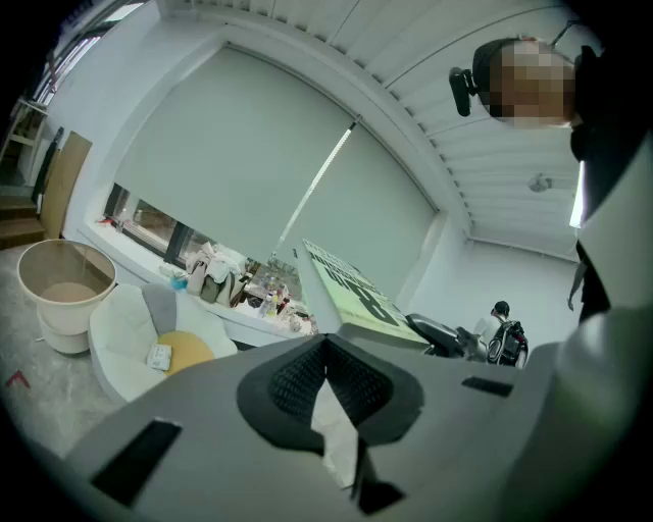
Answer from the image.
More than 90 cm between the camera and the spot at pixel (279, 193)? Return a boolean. true
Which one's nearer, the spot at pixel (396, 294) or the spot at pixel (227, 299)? spot at pixel (227, 299)
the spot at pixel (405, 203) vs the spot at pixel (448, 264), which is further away spot at pixel (448, 264)
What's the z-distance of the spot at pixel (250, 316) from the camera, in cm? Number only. 115
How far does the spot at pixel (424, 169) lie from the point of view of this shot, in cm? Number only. 167
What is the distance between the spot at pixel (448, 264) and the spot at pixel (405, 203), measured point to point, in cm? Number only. 142
